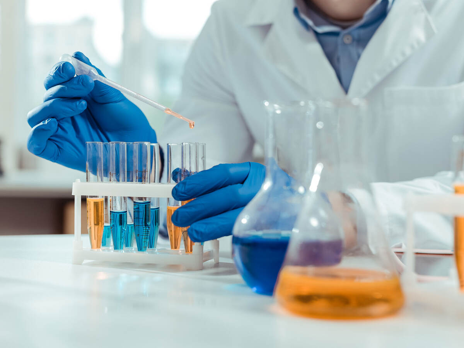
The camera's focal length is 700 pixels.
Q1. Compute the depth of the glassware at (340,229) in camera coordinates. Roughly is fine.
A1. 482 mm

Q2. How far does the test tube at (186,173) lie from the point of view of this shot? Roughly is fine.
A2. 630 mm

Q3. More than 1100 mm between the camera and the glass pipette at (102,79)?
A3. nope

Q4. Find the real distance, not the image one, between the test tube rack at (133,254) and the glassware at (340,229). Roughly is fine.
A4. 215 mm

